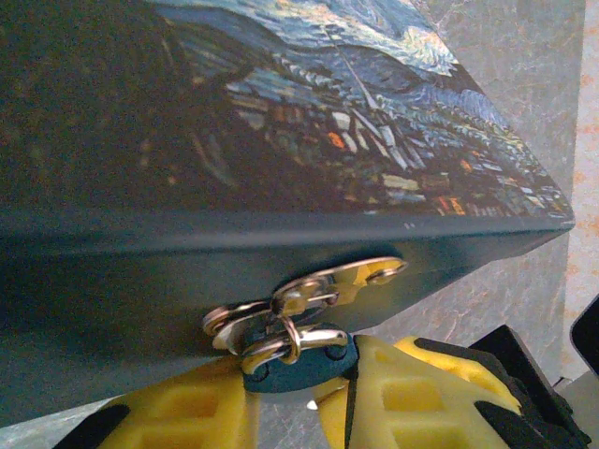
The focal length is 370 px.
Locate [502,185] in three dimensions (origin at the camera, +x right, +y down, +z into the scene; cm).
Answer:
(4.6, -0.9, 8.1)

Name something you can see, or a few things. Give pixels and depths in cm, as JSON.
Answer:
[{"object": "starry-night tin", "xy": [282, 122], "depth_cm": 5.6}, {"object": "padlock", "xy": [296, 367], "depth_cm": 7.1}]

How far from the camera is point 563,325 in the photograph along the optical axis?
1.880ft

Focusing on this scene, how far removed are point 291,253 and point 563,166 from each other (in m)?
0.570

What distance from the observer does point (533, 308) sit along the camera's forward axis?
45.0 cm

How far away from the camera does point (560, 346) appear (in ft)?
1.733

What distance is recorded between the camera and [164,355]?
0.247ft

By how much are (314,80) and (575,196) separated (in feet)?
2.130

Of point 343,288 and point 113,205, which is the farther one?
point 343,288

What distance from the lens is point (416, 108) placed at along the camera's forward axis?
3.20 inches

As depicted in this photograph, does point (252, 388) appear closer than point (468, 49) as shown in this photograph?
Yes

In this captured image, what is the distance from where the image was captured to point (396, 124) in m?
0.073

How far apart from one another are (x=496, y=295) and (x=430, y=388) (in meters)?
0.365

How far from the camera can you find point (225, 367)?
7.9 centimetres

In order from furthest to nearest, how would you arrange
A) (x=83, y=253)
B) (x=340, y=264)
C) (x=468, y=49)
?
(x=468, y=49) > (x=340, y=264) > (x=83, y=253)

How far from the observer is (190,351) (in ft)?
0.258

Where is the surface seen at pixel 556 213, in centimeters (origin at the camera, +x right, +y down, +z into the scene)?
(6.3, -0.3, 8.8)
